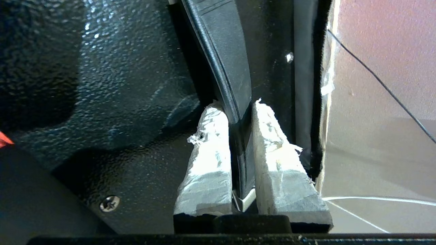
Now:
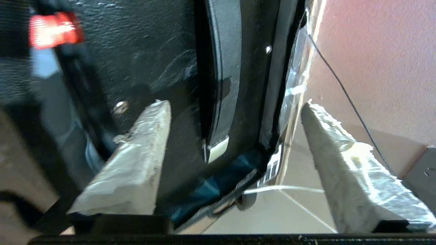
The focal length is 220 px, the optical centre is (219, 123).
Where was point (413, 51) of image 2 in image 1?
out of view
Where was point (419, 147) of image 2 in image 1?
out of view
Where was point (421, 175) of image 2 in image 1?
out of view
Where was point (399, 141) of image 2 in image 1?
out of view
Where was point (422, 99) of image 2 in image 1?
out of view
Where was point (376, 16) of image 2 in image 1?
out of view
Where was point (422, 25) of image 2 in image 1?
out of view
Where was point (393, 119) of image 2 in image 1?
out of view
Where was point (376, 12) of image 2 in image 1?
out of view
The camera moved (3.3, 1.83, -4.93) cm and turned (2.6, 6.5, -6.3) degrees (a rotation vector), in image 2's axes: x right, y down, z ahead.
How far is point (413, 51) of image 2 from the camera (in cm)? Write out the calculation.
Match in image 1: out of view, so can't triangulate
Estimated depth ≈ 33.3 cm
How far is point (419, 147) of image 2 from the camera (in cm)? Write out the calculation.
Match in image 1: out of view, so can't triangulate
Estimated depth ≈ 38.0 cm
